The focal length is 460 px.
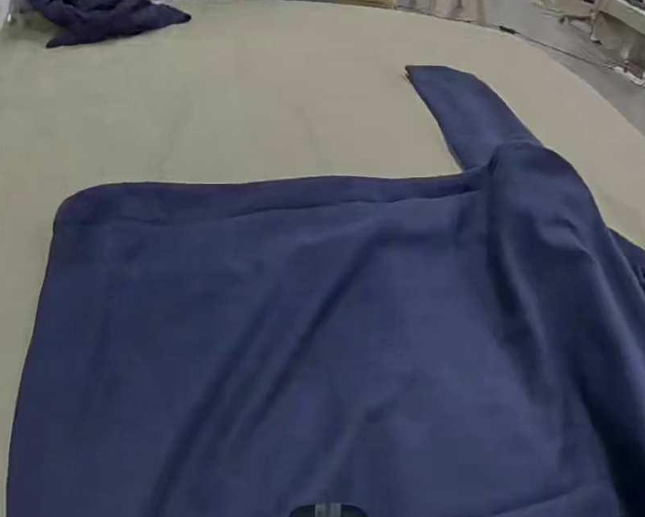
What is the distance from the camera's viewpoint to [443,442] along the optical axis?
0.227 metres

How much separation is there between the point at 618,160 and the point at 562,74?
1.206 feet

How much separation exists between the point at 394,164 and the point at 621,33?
4229mm

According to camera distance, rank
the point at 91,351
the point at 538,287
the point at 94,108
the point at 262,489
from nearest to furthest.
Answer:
the point at 262,489 → the point at 91,351 → the point at 538,287 → the point at 94,108

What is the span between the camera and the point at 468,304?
298 mm

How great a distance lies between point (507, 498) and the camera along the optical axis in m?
0.206

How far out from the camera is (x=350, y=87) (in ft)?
1.841

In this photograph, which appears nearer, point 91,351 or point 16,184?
point 91,351

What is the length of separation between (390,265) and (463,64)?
554mm

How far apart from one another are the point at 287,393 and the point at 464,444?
0.332 feet

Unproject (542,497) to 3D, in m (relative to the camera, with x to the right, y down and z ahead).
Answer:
(0.120, 0.127, 0.207)

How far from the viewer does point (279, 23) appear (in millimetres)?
762

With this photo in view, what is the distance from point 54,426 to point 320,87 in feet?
1.564

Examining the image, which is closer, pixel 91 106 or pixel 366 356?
pixel 366 356

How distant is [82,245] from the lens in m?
0.306

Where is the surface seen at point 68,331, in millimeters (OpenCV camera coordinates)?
(-159, 42, 256)

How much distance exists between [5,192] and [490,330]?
424 mm

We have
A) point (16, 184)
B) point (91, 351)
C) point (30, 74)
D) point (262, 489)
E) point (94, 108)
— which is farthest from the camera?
point (30, 74)

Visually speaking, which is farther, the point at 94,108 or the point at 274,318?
the point at 94,108

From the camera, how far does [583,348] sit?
26.8 centimetres

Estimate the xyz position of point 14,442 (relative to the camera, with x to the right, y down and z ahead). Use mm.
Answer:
(-171, 97, 203)

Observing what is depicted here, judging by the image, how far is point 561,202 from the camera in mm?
343

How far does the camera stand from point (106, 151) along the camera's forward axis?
41.3 cm
